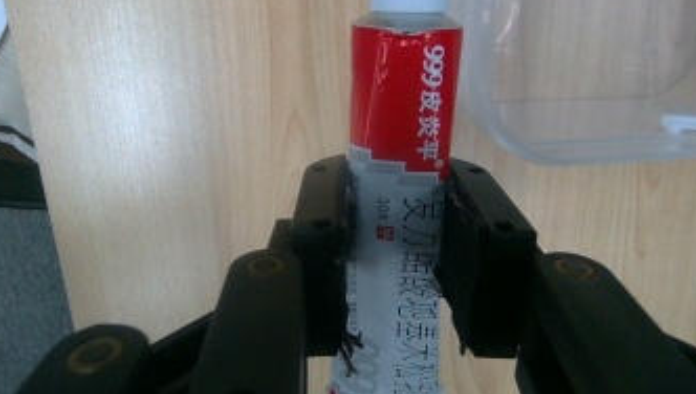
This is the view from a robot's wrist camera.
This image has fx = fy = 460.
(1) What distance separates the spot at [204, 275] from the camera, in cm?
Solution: 25.6 centimetres.
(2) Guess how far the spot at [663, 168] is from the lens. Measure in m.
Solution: 0.284 metres.
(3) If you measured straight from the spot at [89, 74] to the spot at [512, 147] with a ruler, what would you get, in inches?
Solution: 8.9 inches.
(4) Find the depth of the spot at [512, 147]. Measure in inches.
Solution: 10.3 inches.
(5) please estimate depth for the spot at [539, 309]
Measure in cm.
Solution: 7.0 centimetres.
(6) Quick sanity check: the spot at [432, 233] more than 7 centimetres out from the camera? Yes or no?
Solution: Yes.
